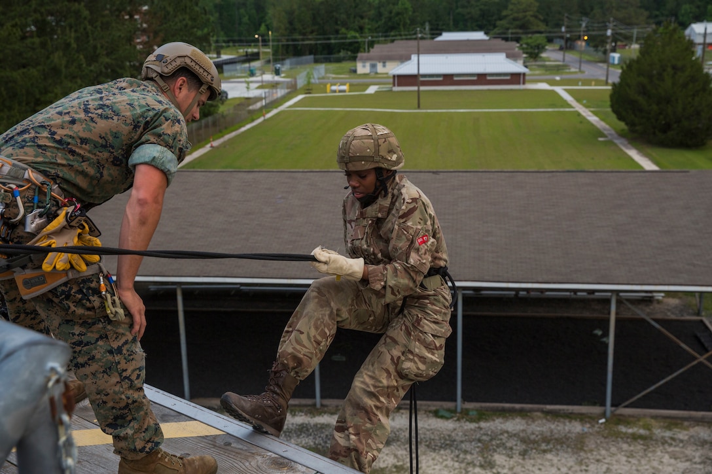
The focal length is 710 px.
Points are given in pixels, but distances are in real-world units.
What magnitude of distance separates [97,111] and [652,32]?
47.5 metres

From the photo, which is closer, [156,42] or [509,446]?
[509,446]

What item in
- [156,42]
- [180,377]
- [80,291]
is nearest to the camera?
[80,291]

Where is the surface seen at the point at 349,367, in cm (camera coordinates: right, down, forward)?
(-13, 271, 1473)

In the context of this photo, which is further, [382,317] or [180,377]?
[180,377]

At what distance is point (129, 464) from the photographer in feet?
12.8

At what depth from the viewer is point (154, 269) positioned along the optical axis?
13.0 m

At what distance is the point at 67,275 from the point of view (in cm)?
351

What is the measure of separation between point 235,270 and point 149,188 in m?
9.50

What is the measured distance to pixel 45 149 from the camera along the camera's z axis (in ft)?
11.5

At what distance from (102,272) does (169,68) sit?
115 cm

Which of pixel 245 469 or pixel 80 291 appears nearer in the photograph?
pixel 80 291

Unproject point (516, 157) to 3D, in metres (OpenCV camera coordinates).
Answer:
(8.97, -4.42, 39.47)

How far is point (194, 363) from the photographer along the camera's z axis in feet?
49.2

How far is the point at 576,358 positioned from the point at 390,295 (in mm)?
11752

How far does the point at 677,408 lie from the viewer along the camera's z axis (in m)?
13.2

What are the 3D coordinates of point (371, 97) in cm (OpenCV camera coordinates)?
(145, -1319, 6656)

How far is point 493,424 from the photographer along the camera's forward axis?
12820 millimetres

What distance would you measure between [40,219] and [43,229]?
0.05 meters

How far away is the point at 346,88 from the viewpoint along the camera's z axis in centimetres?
7169

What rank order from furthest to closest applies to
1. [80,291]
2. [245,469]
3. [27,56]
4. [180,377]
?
[27,56] > [180,377] > [245,469] > [80,291]

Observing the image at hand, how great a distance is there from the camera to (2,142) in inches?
141

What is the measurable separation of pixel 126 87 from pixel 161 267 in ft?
31.6
